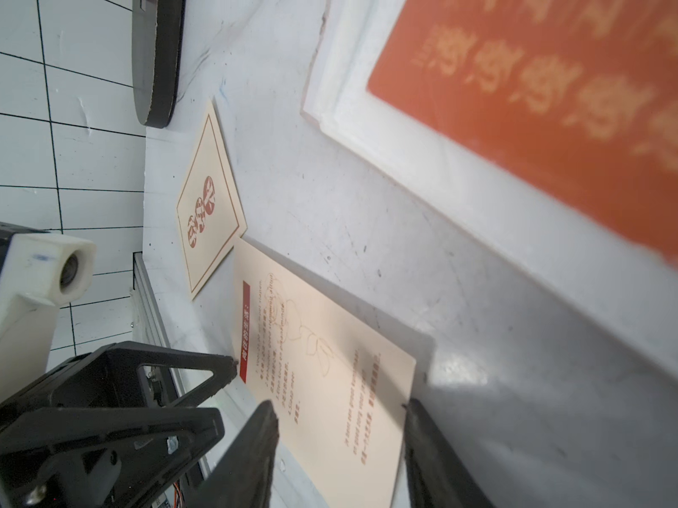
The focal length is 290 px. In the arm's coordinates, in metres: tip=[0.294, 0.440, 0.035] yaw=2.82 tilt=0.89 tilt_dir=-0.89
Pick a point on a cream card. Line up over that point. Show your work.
Cream card: at (332, 373)
Where the gripper would land: (373, 397)
Error right in the picture ≈ -0.024 m
Error up in the picture ≈ 0.002 m
Picture right, in the arm's axes = (cos(yaw), sin(yaw)) = (cos(2.82), sin(2.82)) = (-0.949, 0.316)
Picture up, in the arm's axes = (-sin(yaw), cos(yaw)) = (-0.316, -0.949)
Move = error right · picture right + error up · picture up = -0.024 · (-0.949, 0.316) + 0.002 · (-0.316, -0.949) = (0.022, -0.009) m
Target = tip + move = (0.294, 0.440) + (0.022, -0.009) = (0.316, 0.431) m
Length of the move = √(0.022² + (-0.009)²) = 0.024 m
Lined up already (within 0.02 m)? 0.024 ≥ 0.02, so no
